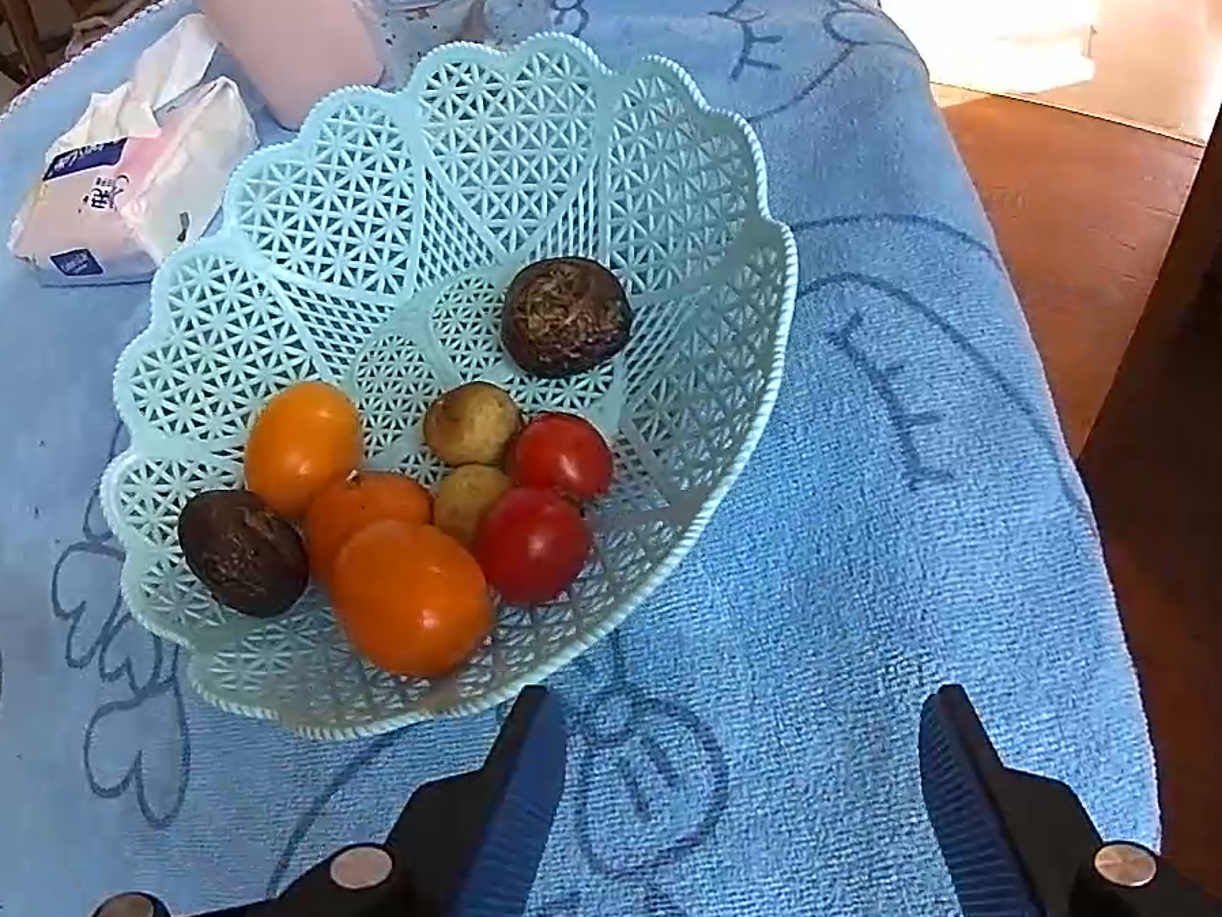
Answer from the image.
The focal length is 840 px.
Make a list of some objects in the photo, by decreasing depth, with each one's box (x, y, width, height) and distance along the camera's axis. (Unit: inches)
1. tissue pack: [11, 16, 245, 268]; 10.8 in
2. light blue plastic basket: [102, 34, 694, 703]; 10.5 in
3. small brown fruit: [501, 257, 132, 120]; 9.0 in
4. small brown fruit: [422, 381, 98, 86]; 8.7 in
5. red tomato: [508, 412, 106, 91]; 8.5 in
6. small brown fruit: [433, 464, 79, 86]; 8.4 in
7. red tomato: [475, 486, 117, 119]; 7.7 in
8. small brown fruit: [178, 488, 131, 130]; 7.6 in

